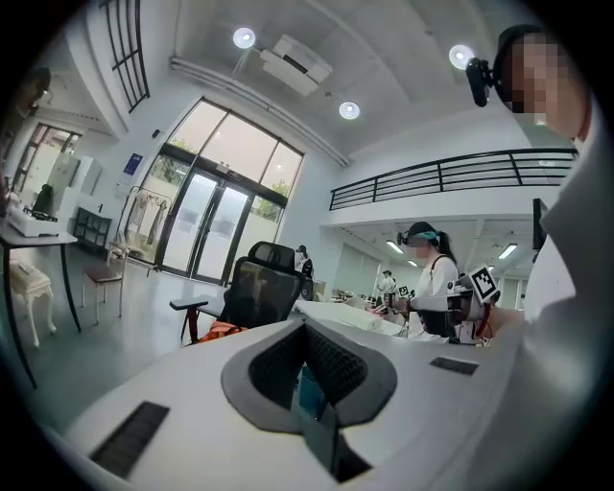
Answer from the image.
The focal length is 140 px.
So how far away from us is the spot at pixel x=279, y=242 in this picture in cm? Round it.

369 cm.

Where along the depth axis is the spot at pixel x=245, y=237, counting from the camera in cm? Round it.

349 cm.

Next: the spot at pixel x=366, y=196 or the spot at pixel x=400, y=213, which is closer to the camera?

The spot at pixel x=400, y=213.

